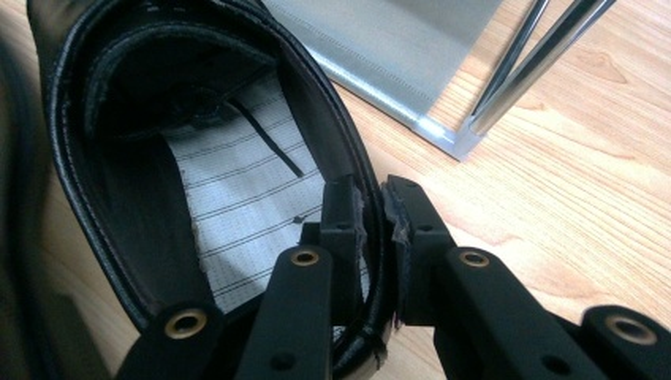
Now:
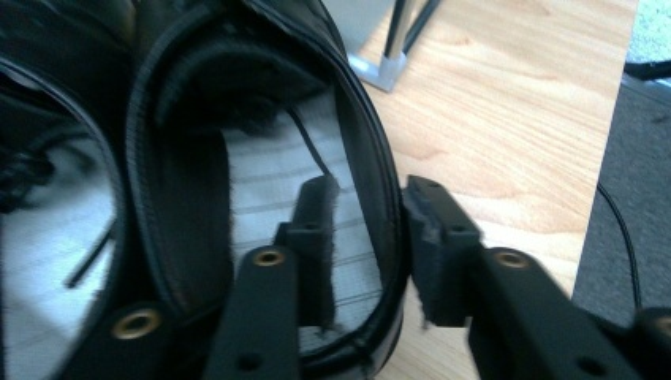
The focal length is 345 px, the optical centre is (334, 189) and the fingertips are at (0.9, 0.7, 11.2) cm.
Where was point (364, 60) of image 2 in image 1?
[439, 124]
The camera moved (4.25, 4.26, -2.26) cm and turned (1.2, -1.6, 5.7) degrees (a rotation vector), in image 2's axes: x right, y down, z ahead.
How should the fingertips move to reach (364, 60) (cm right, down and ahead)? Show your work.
Same point in image 1: (439, 124)
Lens distortion: small
With the camera's turn undone = (439, 124) rotated by (-1.2, 1.6, -5.7) degrees = (442, 120)
Parallax in x = 442 − 364 = 78 px
Pixels from centre = 442 − 334 = 108 px
Depth = (focal length × move right − pixels from centre × move ahead) ÷ parallax = (345 × 4.25 − 108 × (-2.26)) ÷ 78 = (1466.25 − (-244.08)) ÷ 78 = 1710.33 ÷ 78 = 21.9 cm
Right of the camera = (x − centre x) × depth ÷ focal length = (364 − 334) × 21.9 ÷ 345 = 1.9 cm
Down from the camera = (y − centre y) × depth ÷ focal length = (60 − 189) × 21.9 ÷ 345 = -8.2 cm
From the fingertips = (right, down, depth) − fingertips = (1.9, -8.2, 21.9) − (0.9, 0.7, 11.2) = (1.0, -8.9, 10.7) cm
Between the fingers? no
